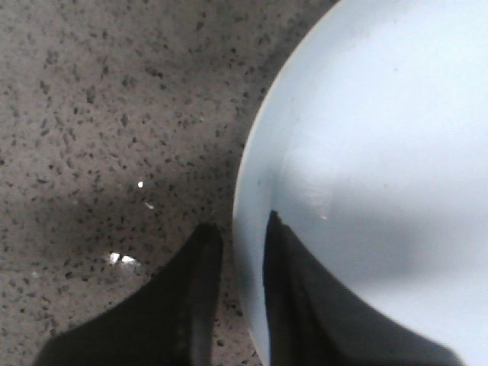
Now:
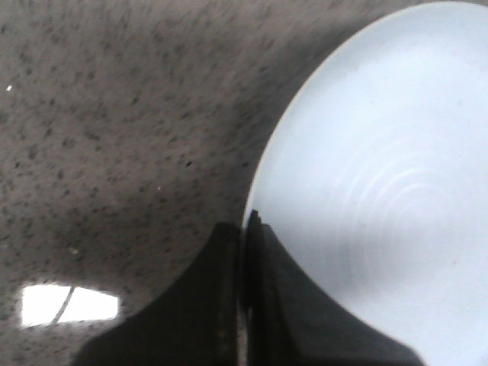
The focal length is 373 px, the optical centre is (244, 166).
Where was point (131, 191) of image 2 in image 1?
[205, 137]
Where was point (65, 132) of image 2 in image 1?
[124, 68]
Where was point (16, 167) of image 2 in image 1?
[75, 113]
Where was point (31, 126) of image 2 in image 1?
[86, 64]
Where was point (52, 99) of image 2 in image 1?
[106, 28]
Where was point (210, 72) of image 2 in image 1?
out of view
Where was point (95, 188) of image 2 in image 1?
[164, 135]
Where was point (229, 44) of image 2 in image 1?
out of view
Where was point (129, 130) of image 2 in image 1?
[197, 61]
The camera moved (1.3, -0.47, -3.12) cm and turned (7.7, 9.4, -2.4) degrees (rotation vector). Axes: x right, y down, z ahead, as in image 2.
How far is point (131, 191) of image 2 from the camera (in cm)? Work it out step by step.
In image 1: (205, 137)
Lens distortion: small
With the camera's turn undone = (205, 137) rotated by (-7.7, -9.4, 2.4) degrees = (142, 184)
Parallax in x = 142 - 131 = 11 px
Pixels from centre = 142 - 244 = -102 px
Depth = (focal length · move right - pixels from centre · move ahead) / parallax = (373 · 1.3 - (-102) · (-3.12)) / 11 = (484.9 - 318.24) / 11 = 166.66 / 11 = 15.2 cm
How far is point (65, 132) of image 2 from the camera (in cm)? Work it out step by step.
In image 1: (124, 68)
Lens distortion: small
With the camera's turn undone = (124, 68) rotated by (-7.7, -9.4, 2.4) degrees = (60, 109)
Parallax in y = 109 - 132 = -23 px
Pixels from centre = 109 - 166 = -57 px
Depth = (focal length · move down - pixels from centre · move ahead) / parallax = (373 · (-0.47) - (-57) · (-3.12)) / (-23) = (-175.31 - 177.84) / (-23) = -353.15 / (-23) = 15.4 cm
